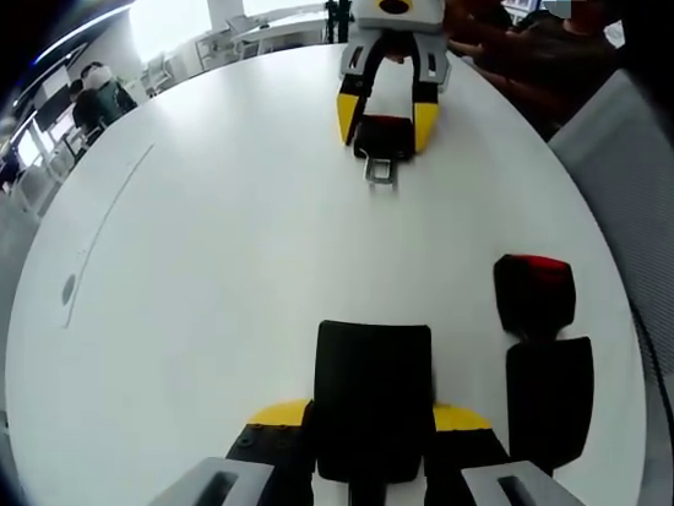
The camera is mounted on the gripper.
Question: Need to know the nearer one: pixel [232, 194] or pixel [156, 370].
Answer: pixel [156, 370]

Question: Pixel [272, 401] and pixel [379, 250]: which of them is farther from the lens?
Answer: pixel [379, 250]

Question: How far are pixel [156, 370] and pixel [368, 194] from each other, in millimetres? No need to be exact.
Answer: 202

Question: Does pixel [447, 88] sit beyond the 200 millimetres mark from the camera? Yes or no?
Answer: Yes.

